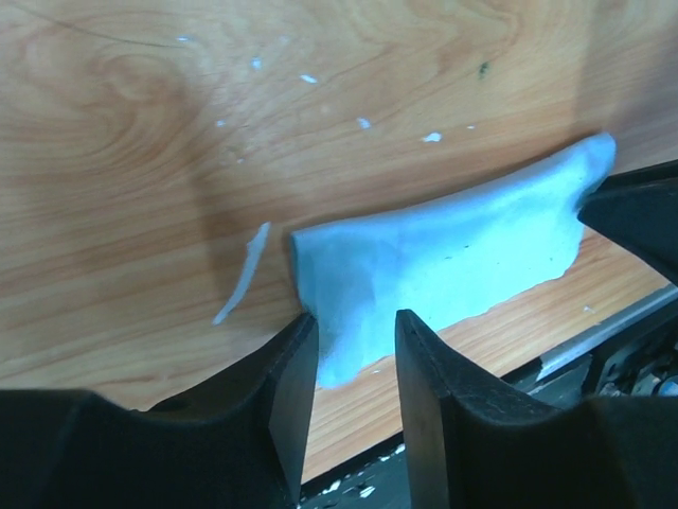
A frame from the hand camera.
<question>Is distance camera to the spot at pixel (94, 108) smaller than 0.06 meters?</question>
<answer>No</answer>
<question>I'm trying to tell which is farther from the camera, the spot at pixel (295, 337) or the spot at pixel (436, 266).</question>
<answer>The spot at pixel (436, 266)</answer>
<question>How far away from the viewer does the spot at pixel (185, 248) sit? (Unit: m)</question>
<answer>0.121 meters</answer>
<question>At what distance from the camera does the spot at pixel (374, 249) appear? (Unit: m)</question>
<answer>0.149 meters</answer>
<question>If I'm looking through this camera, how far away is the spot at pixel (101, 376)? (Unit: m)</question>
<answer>0.126 meters</answer>
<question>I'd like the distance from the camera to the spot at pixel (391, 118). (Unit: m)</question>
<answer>0.133 meters</answer>
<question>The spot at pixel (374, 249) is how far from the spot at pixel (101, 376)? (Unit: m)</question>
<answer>0.087 meters</answer>
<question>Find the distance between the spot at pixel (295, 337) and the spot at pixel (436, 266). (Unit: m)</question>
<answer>0.073 meters</answer>
